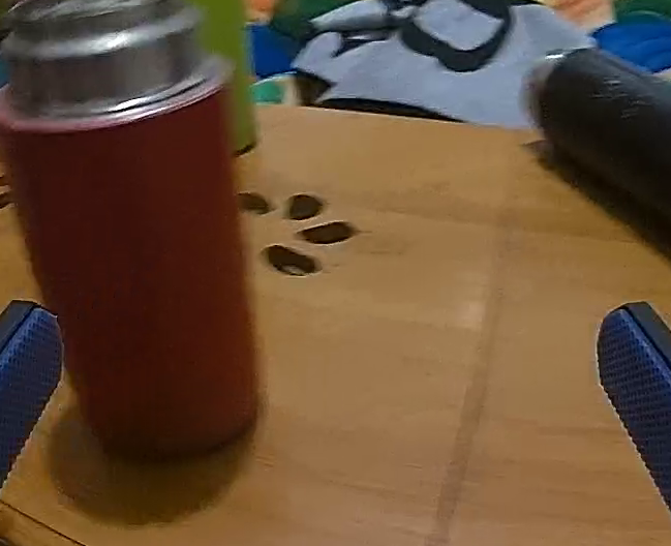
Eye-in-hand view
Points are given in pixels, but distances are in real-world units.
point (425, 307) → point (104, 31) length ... 6.5 inches
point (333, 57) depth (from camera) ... 24.1 inches
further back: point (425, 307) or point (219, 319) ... point (425, 307)
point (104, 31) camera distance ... 4.8 inches
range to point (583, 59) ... 12.3 inches
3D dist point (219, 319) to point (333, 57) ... 19.7 inches
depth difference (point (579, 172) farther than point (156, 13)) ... 8.3 inches
